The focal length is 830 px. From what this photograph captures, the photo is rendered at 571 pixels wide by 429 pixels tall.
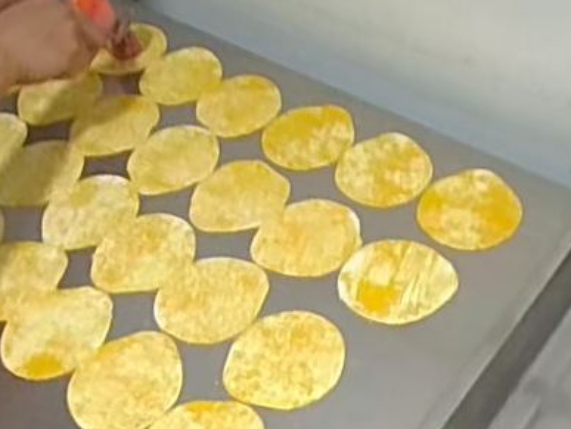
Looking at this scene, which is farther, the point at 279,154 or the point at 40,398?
the point at 279,154

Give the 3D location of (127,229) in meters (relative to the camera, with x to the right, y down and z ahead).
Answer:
(-0.133, 0.013, 0.713)

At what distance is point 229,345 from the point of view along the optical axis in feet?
2.034

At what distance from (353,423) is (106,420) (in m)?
0.174

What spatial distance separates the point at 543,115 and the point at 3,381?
488 mm

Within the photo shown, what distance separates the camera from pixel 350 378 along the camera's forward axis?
58.9 cm

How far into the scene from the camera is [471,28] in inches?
28.40

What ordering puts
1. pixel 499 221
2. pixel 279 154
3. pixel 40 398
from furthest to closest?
pixel 279 154, pixel 499 221, pixel 40 398

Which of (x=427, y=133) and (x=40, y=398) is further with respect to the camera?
(x=427, y=133)

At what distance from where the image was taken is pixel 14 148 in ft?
2.640

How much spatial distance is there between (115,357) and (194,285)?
0.273 feet

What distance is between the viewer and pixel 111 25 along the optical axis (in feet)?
2.798

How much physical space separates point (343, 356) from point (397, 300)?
0.064m

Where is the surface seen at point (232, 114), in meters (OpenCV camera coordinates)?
(-0.050, -0.095, 0.798)

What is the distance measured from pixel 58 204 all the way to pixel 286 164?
0.662 feet

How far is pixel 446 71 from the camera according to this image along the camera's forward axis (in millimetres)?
759

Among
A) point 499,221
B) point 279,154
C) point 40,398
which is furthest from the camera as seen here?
point 279,154

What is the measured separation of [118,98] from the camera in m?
0.834

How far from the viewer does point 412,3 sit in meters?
0.754

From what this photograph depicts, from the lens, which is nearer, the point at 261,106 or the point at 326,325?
the point at 326,325

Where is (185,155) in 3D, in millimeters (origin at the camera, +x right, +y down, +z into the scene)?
(-91, -53, 767)

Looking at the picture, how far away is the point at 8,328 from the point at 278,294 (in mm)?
211

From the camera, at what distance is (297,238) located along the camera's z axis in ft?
2.242
